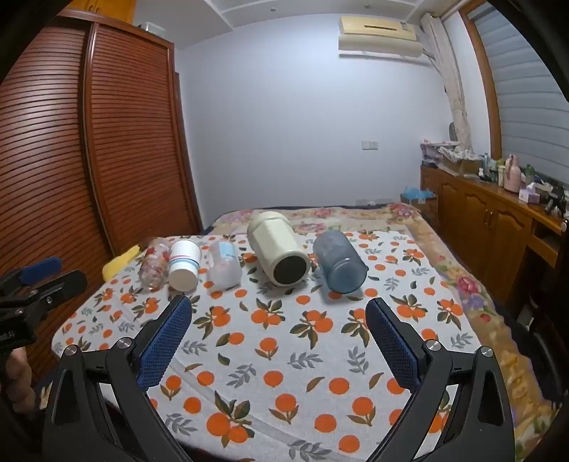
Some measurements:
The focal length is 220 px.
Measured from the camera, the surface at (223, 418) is 0.15 metres away.
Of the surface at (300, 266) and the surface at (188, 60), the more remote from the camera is the surface at (188, 60).
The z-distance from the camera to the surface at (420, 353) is 0.06 metres.
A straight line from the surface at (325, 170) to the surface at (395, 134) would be 0.90 metres long.
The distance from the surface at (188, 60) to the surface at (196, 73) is 0.24 metres.
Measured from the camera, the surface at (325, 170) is 2.21 metres away.
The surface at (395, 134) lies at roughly 1.90 metres from the camera.
